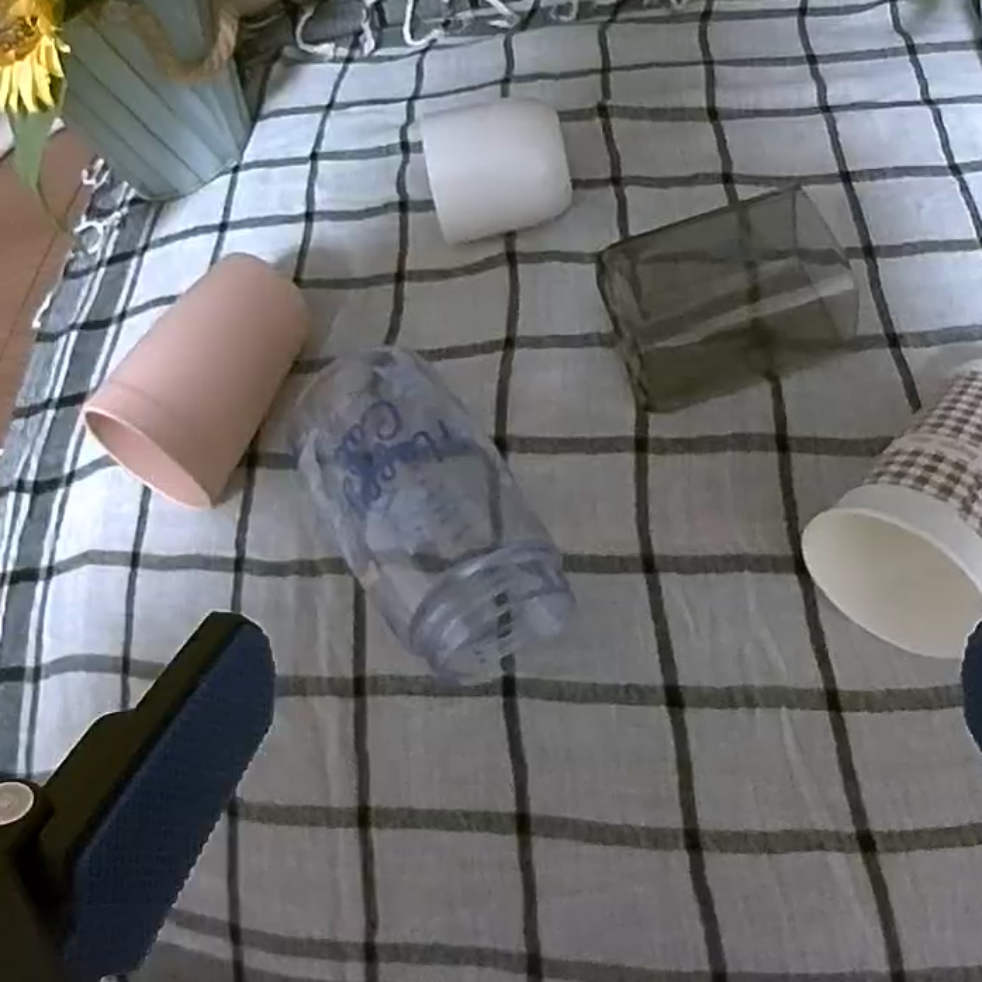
Pulled directly away from the camera, would the white cup @ (x=498, y=170) lead the way ahead of the beige checked cup @ (x=920, y=546)? -> yes
From the viewpoint of someone looking back toward the camera, is the beige checked cup @ (x=920, y=546) right of the white cup @ (x=498, y=170)? -> no
If the camera may only move in a straight line, which of the white cup @ (x=498, y=170) or the beige checked cup @ (x=920, y=546) is the shorter trip to bump? -> the beige checked cup
Asked to hand over the right-hand one of the two as seen in the picture, which would you give, the white cup @ (x=498, y=170) or the beige checked cup @ (x=920, y=546)? -> the beige checked cup
